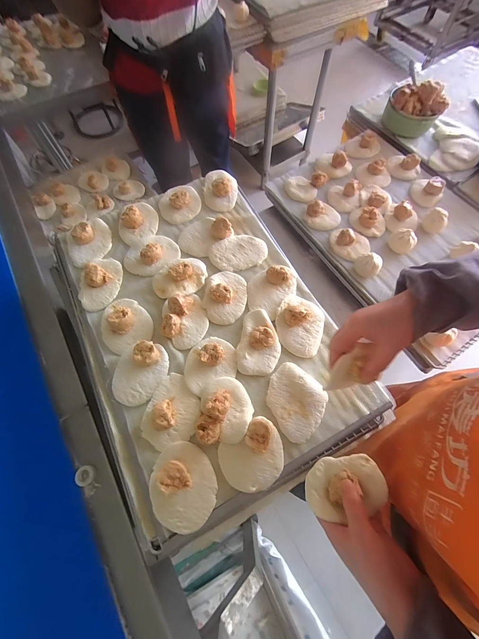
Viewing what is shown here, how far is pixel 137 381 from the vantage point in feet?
1.409

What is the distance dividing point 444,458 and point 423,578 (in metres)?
0.127

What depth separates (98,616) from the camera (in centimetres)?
62.5

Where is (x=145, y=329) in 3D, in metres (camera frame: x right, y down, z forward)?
(-0.167, 0.017, 0.466)

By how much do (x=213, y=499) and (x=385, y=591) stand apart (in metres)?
0.213

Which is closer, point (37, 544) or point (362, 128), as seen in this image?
point (37, 544)

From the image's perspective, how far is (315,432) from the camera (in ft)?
1.333

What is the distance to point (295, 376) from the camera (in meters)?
0.428

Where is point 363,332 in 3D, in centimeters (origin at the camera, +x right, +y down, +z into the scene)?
(15.6, 1.7, 33.3)

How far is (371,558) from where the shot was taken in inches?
11.25

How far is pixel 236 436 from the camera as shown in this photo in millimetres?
390

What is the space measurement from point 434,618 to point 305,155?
2.080 meters

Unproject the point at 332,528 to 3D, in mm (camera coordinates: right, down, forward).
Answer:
(115, 261, 328)

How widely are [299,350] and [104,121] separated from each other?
8.046 feet

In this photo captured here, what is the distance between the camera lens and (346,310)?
0.619 metres

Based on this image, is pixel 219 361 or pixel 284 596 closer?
pixel 219 361

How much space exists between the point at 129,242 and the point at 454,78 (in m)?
1.207

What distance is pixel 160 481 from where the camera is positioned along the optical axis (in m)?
0.355

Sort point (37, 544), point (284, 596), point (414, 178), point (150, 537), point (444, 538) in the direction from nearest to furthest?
point (444, 538)
point (150, 537)
point (37, 544)
point (414, 178)
point (284, 596)

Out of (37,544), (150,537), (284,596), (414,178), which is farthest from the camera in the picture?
(284,596)

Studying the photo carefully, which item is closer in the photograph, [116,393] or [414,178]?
[116,393]

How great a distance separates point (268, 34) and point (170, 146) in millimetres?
623

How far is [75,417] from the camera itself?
500mm
